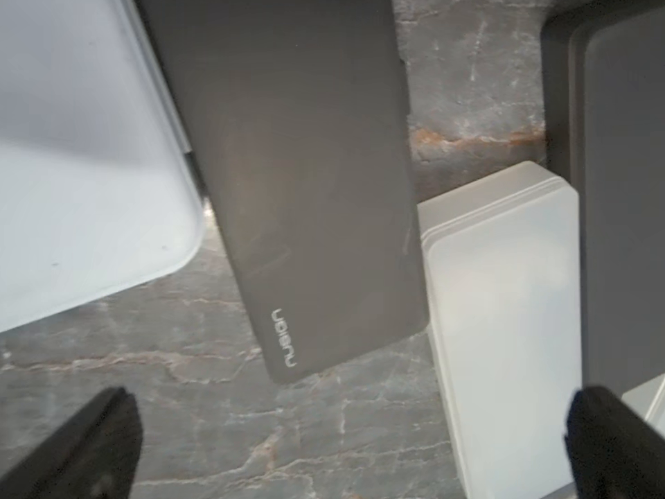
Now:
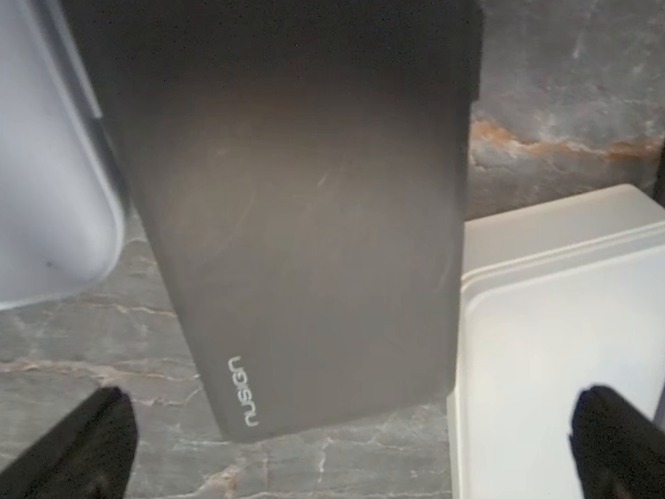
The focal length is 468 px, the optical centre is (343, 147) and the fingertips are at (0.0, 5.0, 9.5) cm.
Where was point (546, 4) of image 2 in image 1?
[447, 50]
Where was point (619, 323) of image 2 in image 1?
[535, 252]
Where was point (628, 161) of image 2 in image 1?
[524, 144]
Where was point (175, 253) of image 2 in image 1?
[236, 234]
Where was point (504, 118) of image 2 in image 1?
[435, 126]
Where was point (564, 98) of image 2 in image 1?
[471, 107]
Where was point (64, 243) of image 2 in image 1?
[169, 232]
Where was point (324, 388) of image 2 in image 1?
[339, 329]
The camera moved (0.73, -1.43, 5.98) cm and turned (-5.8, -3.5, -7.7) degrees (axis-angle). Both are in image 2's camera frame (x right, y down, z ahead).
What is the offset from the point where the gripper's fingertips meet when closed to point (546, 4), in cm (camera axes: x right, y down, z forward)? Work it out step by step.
Same point in image 1: (447, 50)
Lens distortion: small
Corrected for the turn = (447, 50) rotated by (5.8, 3.5, 7.7) degrees = (496, 15)
Disparity in x = 496 − 546 = -50 px
Pixels from centre = 496 − 343 = 153 px
Depth = (focal length × move right − pixels from centre × move ahead) ÷ disparity = (468 × 0.73 − 153 × 5.98) ÷ (-50) = (341.64 − 914.94) ÷ (-50) = -573.3 ÷ (-50) = 11.5 cm
Right of the camera ≈ 5.0 cm
Down from the camera ≈ -3.3 cm
From the fingertips = (right, down, depth) − fingertips = (5.0, -3.3, 11.5) − (0.0, 5.0, 9.5) = (5.0, -8.3, 2.0) cm
If I closed now, would that point be between the fingertips? no
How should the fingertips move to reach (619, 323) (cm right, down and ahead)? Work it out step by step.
Same point in image 1: (535, 252)
Lens distortion: small
Corrected for the turn = (535, 252) rotated by (5.8, 3.5, 7.7) degrees = (552, 232)
Disparity in y = 232 − 323 = -91 px
Pixels from centre = 232 − 147 = 85 px
Depth = (focal length × move down − pixels from centre × move ahead) ÷ disparity = (468 × (-1.43) − 85 × 5.98) ÷ (-91) = (-669.24 − 508.3) ÷ (-91) = -1177.54 ÷ (-91) = 12.9 cm
Right of the camera ≈ 7.6 cm
Down from the camera ≈ 4.6 cm
From the fingertips = (right, down, depth) − fingertips = (7.6, 4.6, 12.9) − (0.0, 5.0, 9.5) = (7.6, -0.4, 3.4) cm
If I closed now, would that point be between the fingertips? no
